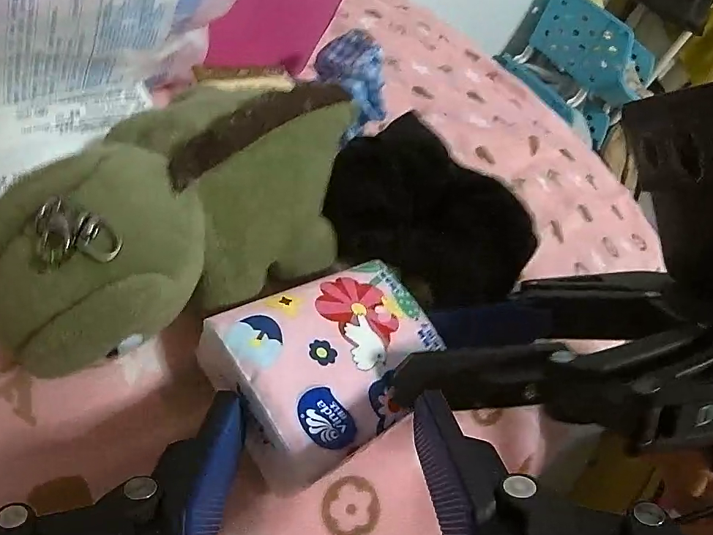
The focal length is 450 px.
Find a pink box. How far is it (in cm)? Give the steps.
Pixel: (311, 354)
Edges: (286, 291), (369, 439)
Size in the image = sqrt((369 - 286)^2 + (439 - 291)^2) = 170 px
Actual size: about 5.0 cm
Distance from the camera = focal length * actual size / size in the image = 450 * 5.0 / 170 = 13.2 cm
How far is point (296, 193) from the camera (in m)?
0.136
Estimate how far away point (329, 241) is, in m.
0.171
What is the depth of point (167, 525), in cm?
6.8
